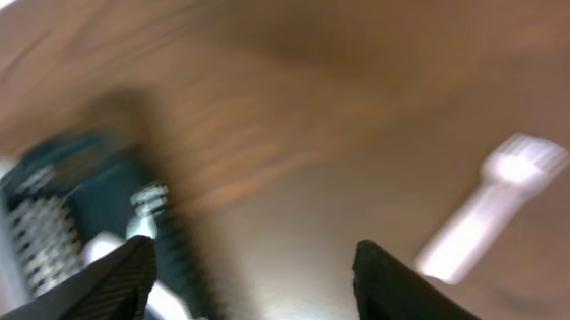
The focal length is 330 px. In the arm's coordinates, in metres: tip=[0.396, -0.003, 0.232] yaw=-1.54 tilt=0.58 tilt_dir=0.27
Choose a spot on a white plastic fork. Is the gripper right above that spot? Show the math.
White plastic fork: pixel (526, 161)
Where the gripper would land: (290, 210)
Error right in the picture ≈ 0.221 m
Error up in the picture ≈ 0.047 m
Picture right, in the arm's axes = (cos(yaw), sin(yaw)) = (cos(-1.54), sin(-1.54)) = (0.031, -1.000)
Picture up, in the arm's axes = (-sin(yaw), cos(yaw)) = (1.000, 0.031)
Move = error right · picture right + error up · picture up = 0.221 · (0.031, -1.000) + 0.047 · (1.000, 0.031) = (0.054, -0.220) m
New position = tip + move = (0.396, -0.003) + (0.054, -0.220) = (0.450, -0.223) m
Length of the move = √(0.054² + (-0.220)²) = 0.227 m
Lined up (within 0.02 m)? 0.227 ≥ 0.02, so no
